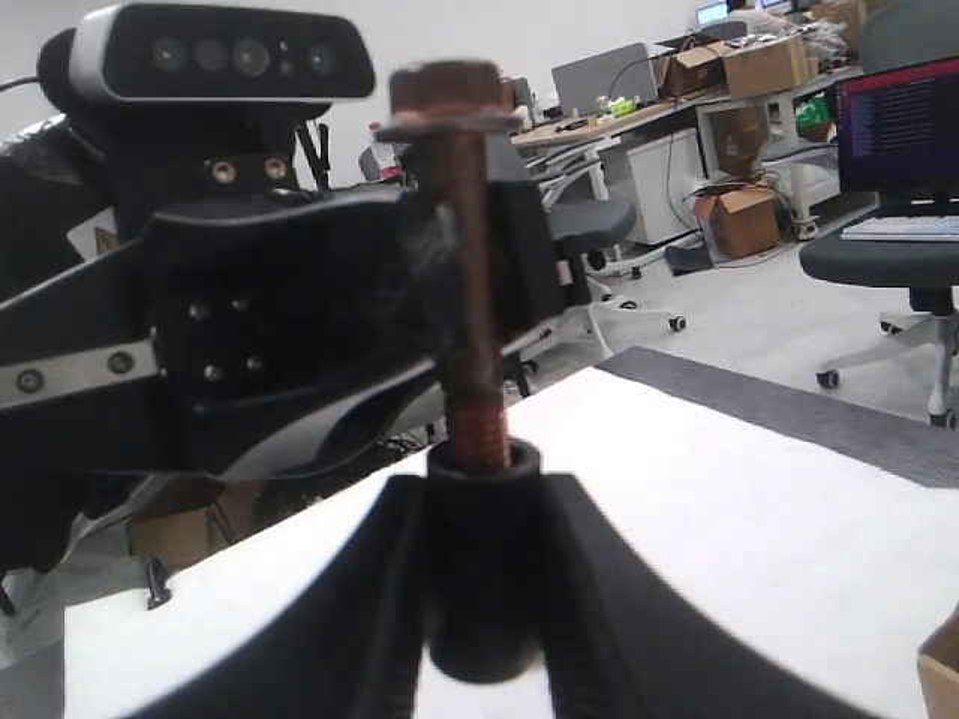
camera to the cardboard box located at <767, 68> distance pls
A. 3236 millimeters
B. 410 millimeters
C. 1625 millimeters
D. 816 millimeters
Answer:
A
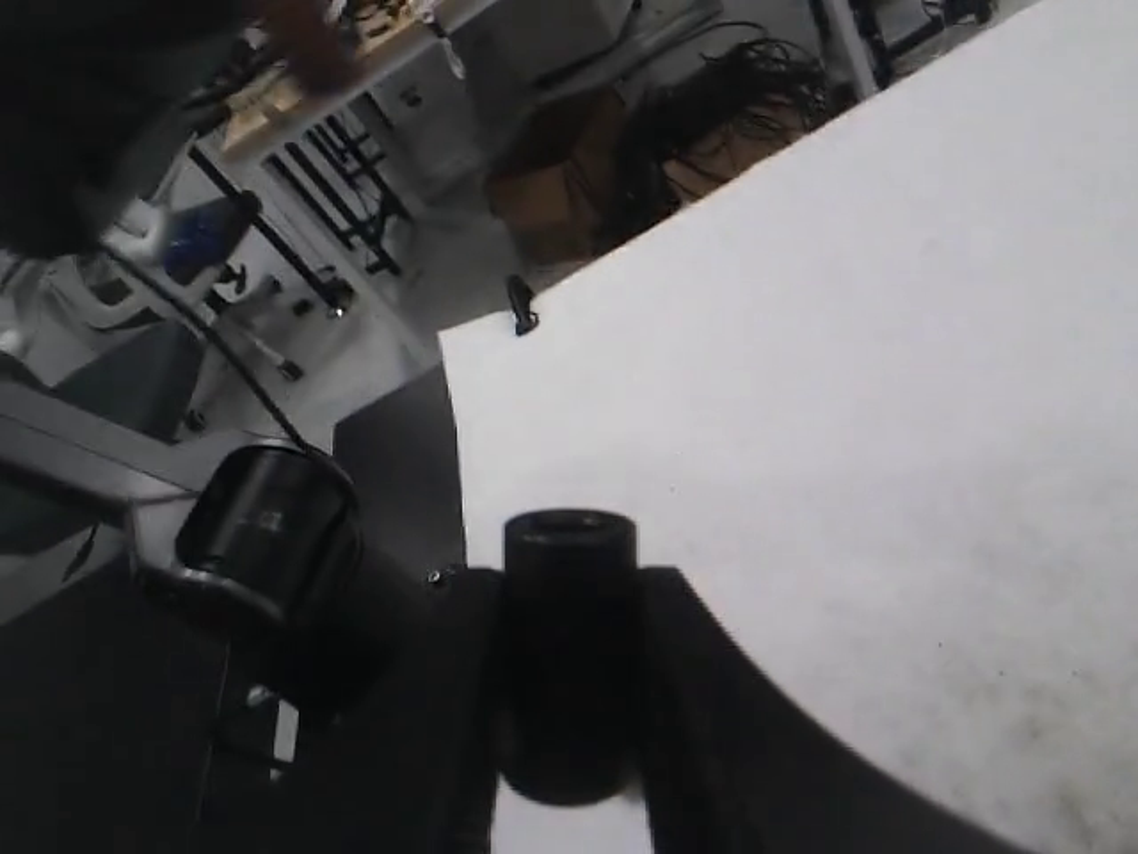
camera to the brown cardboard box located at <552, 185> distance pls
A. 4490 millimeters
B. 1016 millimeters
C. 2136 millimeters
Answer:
C
